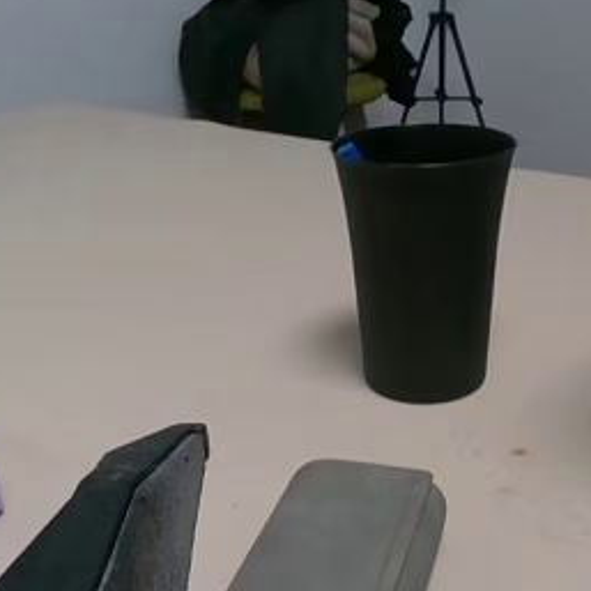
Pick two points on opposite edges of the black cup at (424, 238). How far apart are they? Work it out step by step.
Actual size ≈ 13.0 cm
Endpoints: (424, 127), (424, 401)
Size in pixels = 401 - 127 = 274 px
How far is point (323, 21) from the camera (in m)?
1.687
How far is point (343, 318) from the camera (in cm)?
51.2
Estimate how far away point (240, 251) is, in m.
0.623
